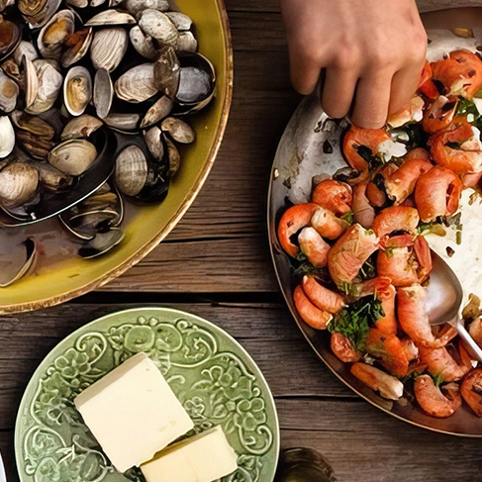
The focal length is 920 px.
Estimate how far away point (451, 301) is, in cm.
74.2
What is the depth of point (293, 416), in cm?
79.7
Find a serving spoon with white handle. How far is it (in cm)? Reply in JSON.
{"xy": [449, 314], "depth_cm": 74.2}
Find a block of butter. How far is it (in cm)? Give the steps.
Position in the image: (133, 413)
Opposite edges: (115, 368), (151, 456)
Size in pixels = √((151 − 115)² + (456 − 368)²) = 95 px
Real size ≈ 7.8 cm
Depth = focal length × real size / size in pixels = 920 × 7.8 / 95 = 75.5 cm
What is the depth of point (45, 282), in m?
0.709
